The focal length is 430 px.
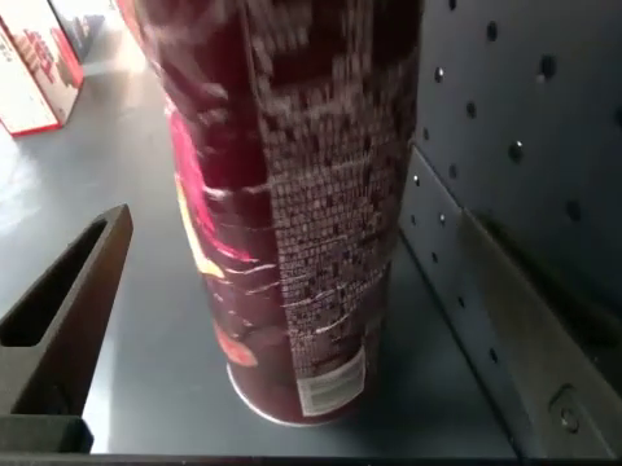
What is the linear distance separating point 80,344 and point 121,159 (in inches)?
10.78

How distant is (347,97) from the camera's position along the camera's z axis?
0.07m

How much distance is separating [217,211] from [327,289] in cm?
3.5

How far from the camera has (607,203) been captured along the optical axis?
99 mm

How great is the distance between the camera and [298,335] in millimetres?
117

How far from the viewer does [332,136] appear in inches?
3.06

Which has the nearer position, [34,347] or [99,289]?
[34,347]

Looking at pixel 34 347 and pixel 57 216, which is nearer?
pixel 34 347

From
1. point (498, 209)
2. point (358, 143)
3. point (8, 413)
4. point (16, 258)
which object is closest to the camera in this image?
point (8, 413)

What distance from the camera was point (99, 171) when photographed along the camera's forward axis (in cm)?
31.3

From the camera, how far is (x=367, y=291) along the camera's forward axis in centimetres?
11.5

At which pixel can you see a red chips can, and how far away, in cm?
(296, 194), 8.4 cm

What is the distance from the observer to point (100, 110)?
0.38m

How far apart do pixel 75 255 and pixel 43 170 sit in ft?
0.93

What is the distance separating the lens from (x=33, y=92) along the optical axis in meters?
0.32

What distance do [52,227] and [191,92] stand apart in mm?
257

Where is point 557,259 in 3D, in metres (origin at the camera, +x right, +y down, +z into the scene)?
(0.065, 0.007, 0.118)

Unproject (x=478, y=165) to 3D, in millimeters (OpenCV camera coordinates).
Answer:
(56, -23, 148)
